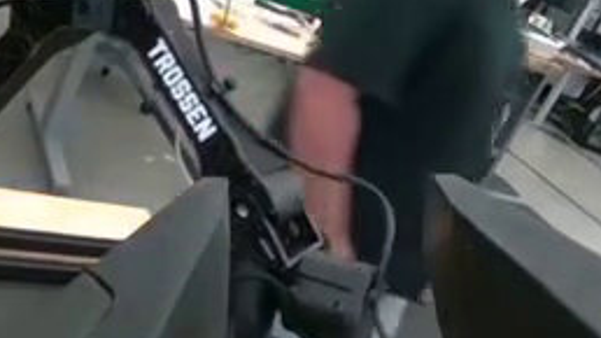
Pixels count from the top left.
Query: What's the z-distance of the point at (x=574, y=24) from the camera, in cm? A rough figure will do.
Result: about 552 cm
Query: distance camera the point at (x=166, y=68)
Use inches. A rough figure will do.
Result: about 24 in
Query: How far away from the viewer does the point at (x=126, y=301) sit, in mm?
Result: about 68 mm
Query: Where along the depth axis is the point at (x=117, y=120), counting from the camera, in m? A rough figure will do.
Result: about 3.33 m
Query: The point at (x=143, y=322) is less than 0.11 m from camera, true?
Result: yes
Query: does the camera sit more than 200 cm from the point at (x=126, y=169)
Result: yes
